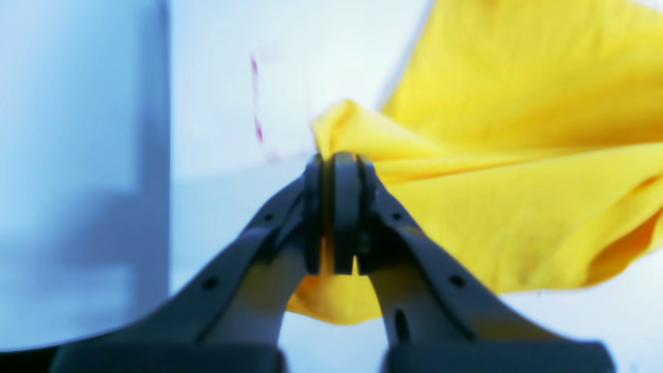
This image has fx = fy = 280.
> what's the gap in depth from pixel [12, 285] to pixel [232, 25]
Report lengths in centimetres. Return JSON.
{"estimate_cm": 13.0}
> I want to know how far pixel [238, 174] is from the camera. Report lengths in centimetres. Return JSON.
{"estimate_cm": 41.4}
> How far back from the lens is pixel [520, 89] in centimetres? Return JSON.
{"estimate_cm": 29.4}
